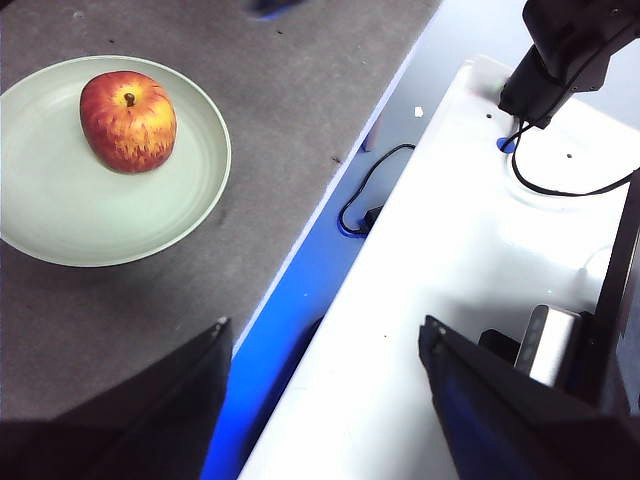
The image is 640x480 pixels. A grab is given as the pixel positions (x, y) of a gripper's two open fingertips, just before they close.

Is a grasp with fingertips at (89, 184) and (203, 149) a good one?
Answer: No

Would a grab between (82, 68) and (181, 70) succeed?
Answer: No

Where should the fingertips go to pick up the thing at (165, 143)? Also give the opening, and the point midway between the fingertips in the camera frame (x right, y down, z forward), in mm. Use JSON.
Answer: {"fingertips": [[73, 141], [185, 109]], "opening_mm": 90, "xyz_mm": [-159, -94, 370]}

